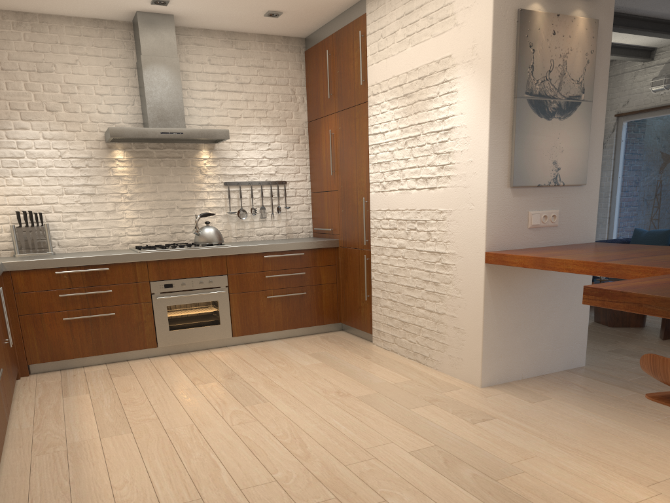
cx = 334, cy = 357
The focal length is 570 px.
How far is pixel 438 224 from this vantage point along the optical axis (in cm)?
406

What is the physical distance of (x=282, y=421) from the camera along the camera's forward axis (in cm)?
343

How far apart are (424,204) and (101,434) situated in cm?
269

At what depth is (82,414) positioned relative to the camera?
144 inches

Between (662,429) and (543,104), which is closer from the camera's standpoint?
(662,429)

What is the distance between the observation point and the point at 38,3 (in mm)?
4376

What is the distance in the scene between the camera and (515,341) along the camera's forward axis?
3946 mm

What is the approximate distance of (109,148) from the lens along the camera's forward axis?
502 centimetres

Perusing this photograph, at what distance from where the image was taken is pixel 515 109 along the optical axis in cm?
349

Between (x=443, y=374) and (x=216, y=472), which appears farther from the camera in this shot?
(x=443, y=374)

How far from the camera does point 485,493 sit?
2511mm

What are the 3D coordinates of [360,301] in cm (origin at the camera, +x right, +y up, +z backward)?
(24, 52, -528)

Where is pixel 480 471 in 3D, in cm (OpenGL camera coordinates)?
(69, -54, -272)

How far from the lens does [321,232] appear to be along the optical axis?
5.83 m

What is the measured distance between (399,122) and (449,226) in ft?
3.23

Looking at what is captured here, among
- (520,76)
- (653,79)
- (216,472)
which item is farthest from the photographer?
(653,79)

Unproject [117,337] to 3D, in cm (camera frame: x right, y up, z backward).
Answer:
(-184, 17, -482)

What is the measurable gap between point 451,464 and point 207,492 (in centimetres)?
117

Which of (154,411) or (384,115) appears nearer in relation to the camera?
(154,411)

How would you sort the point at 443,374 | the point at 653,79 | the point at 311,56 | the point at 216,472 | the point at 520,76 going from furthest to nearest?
1. the point at 653,79
2. the point at 311,56
3. the point at 443,374
4. the point at 520,76
5. the point at 216,472

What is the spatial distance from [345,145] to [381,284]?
1.32 meters

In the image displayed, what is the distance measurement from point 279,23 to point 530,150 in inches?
111

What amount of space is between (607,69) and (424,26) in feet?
4.08
